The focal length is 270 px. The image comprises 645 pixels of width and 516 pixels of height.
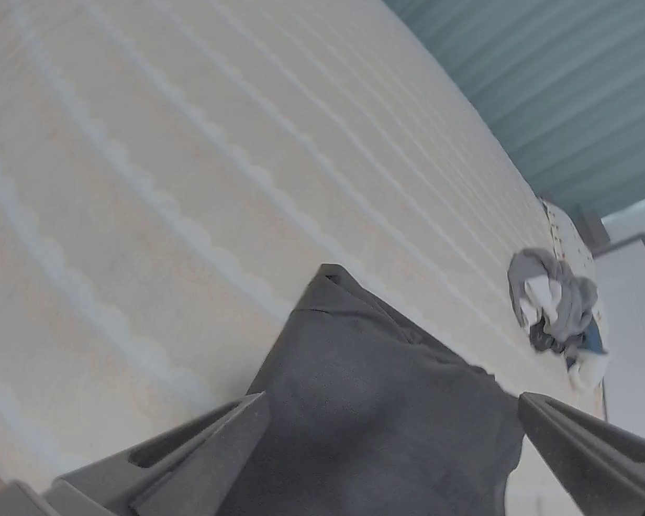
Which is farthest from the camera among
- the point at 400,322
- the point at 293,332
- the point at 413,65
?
the point at 413,65

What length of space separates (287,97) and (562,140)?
1.58 metres

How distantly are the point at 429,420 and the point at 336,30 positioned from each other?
0.64 m

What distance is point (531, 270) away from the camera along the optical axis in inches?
16.93

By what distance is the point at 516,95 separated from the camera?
1.05 metres

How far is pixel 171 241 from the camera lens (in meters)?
0.18

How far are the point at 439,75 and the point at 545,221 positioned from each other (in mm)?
766

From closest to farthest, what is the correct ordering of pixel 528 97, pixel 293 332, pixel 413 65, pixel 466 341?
1. pixel 293 332
2. pixel 466 341
3. pixel 413 65
4. pixel 528 97

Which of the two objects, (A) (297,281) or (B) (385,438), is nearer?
(B) (385,438)

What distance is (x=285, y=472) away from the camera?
13.8 cm

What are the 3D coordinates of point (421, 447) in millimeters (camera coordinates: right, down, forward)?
(68, 144, 168)

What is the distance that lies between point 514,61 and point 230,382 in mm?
1651

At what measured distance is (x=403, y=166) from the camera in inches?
14.66

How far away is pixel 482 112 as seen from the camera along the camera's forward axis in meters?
1.21

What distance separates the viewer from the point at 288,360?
168 millimetres

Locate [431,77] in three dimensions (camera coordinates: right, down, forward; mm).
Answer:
(308, -569, 710)

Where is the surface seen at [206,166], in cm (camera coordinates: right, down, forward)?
(-9.3, -7.1, 21.0)

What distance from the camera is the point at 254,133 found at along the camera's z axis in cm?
24.8

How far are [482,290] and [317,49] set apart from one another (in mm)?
463

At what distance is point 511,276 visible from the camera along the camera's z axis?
441mm

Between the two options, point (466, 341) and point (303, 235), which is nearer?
point (303, 235)

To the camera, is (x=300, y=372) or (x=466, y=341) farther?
(x=466, y=341)

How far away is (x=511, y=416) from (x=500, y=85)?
153.4 cm
